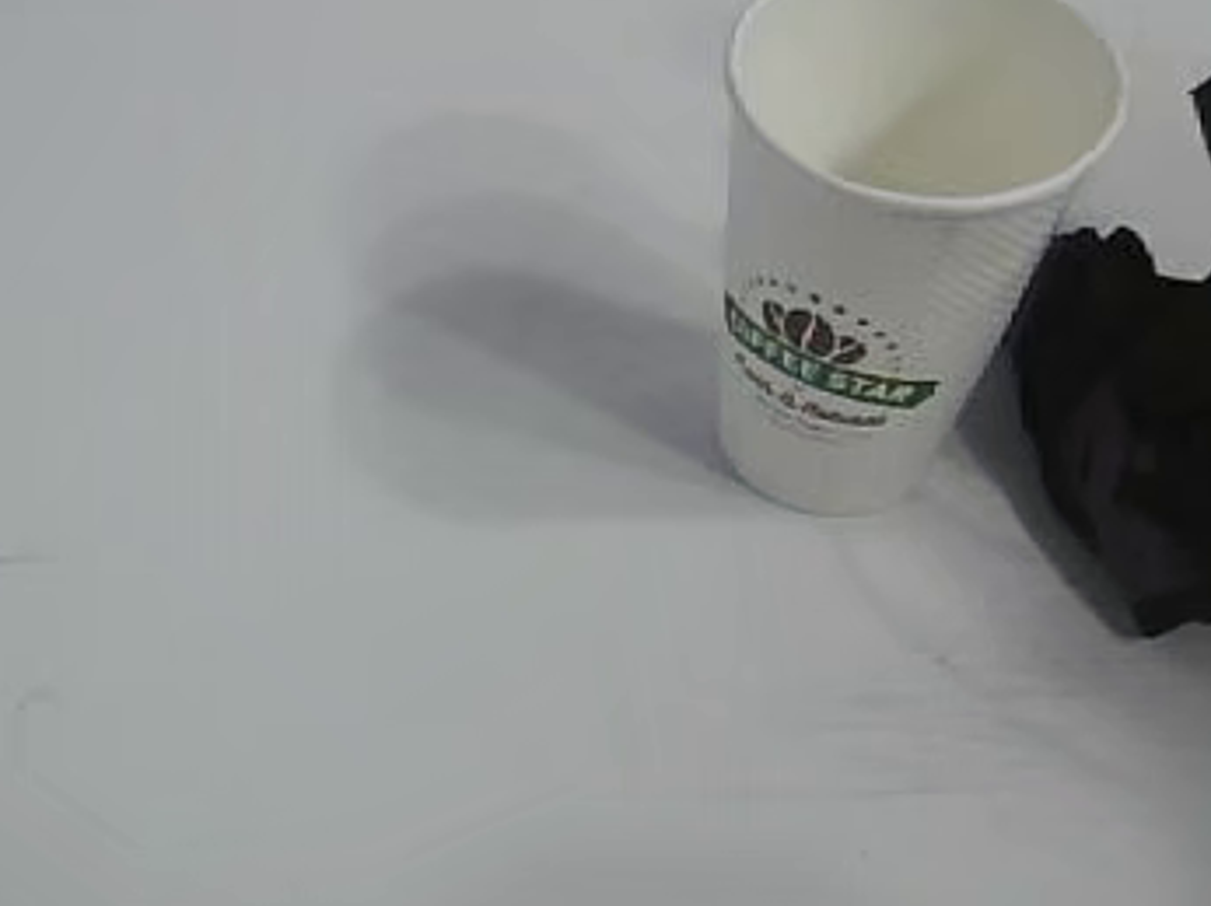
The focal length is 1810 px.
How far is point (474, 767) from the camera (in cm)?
44.0
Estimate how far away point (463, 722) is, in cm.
44.8
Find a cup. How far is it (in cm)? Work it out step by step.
Pixel: (922, 99)
Endpoints: (734, 147), (1015, 303)
Size in pixels = √((1015 - 734)² + (303 - 147)²) = 321 px
True size ≈ 7.3 cm
Depth = focal length · true size / size in pixels = 1810 · 7.3 / 321 = 41.2 cm
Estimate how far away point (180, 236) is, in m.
0.55
